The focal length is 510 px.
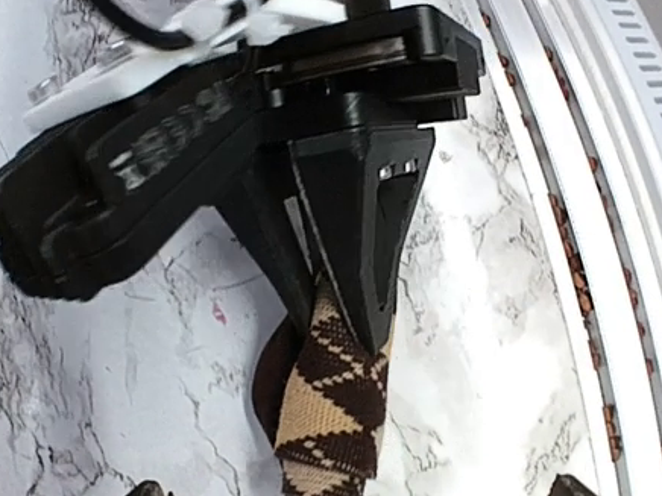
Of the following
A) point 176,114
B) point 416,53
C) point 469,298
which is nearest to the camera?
point 176,114

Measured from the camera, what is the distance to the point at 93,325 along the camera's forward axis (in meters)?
0.204

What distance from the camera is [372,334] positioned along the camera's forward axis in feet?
0.537

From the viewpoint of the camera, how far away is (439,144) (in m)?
0.228

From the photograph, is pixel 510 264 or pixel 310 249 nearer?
pixel 310 249

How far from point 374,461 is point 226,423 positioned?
68 mm

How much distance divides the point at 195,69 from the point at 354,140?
0.050 metres

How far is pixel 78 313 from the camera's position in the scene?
20.5cm

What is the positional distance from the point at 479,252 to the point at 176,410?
0.472ft

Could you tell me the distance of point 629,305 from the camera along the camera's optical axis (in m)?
0.214

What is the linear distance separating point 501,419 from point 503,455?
16 millimetres

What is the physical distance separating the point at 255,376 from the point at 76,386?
0.266ft

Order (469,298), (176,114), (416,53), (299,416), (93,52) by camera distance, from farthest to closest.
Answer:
1. (93,52)
2. (469,298)
3. (299,416)
4. (416,53)
5. (176,114)

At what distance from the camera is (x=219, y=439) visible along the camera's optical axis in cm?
19.5

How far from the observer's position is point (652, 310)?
0.702ft

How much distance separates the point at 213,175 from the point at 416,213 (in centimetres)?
14.2

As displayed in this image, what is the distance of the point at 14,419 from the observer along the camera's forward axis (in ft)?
0.630

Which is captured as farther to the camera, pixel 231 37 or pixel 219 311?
pixel 219 311

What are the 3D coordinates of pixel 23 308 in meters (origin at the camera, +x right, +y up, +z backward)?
(-0.140, -0.028, -0.204)

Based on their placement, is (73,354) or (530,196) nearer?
(73,354)

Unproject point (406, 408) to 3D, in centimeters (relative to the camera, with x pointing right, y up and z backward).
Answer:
(3.0, -6.5, -20.0)

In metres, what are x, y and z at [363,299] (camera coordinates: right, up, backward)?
(0.010, -0.016, -0.154)

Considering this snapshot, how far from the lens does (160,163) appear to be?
0.261ft
